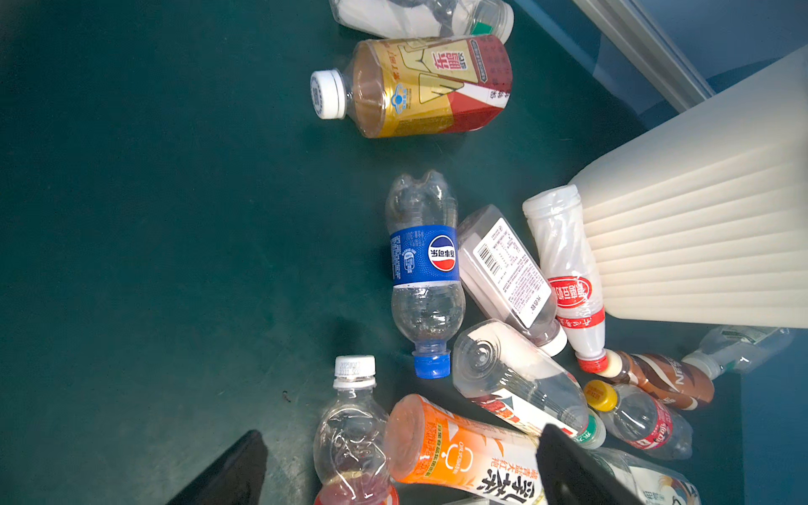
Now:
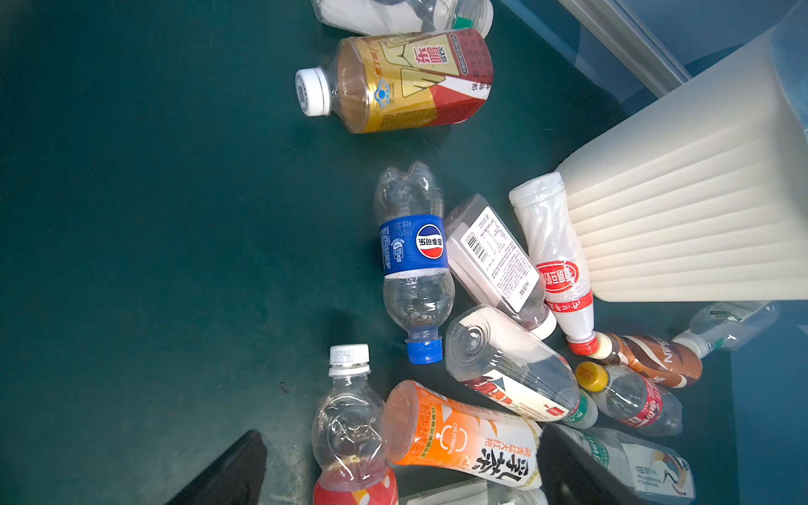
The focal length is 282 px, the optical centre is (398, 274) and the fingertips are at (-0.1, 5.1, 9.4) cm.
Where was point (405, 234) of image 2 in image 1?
[417, 244]
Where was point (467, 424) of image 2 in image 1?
[473, 443]
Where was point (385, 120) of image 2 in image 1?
[400, 125]
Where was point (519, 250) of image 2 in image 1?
[531, 264]
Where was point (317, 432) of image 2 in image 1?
[319, 445]
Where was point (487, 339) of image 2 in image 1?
[498, 355]
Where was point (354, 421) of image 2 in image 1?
[357, 435]
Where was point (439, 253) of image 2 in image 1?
[452, 265]
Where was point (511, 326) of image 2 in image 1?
[521, 342]
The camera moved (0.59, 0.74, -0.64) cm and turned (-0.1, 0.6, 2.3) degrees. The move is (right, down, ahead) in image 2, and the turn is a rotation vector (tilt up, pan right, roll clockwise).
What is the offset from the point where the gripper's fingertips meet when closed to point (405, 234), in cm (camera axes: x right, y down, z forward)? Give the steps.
In image 1: (417, 244)
Lens distortion: small
With the camera's turn undone = (417, 244) rotated by (0.1, -0.6, -2.3) degrees = (413, 243)
Shift in y = 243 - 234 = 9 px, too small to triangulate
Depth by eye ≈ 22.9 cm
Right of the camera ≈ 0.6 cm
Down from the camera ≈ -3.1 cm
From the fingertips = (right, down, depth) - fingertips = (0.6, -3.1, 22.9) - (-0.1, 5.1, 9.4) = (0.7, -8.2, 13.5) cm
Would the fingertips close on that exact spot? no
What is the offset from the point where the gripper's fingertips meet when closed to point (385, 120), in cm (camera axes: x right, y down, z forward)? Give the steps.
In image 1: (400, 125)
Lens distortion: small
With the camera's turn undone = (400, 125) rotated by (0.1, -0.6, -2.3) degrees = (391, 124)
Shift in x = 391 - 385 = 6 px, too small to triangulate
Depth by eye ≈ 24.4 cm
Right of the camera ≈ -1.1 cm
Down from the camera ≈ -12.5 cm
From the fingertips = (right, down, depth) - fingertips = (-1.1, -12.5, 24.4) - (-0.1, 5.1, 9.4) = (-1.0, -17.6, 15.0) cm
Would the fingertips close on that exact spot? no
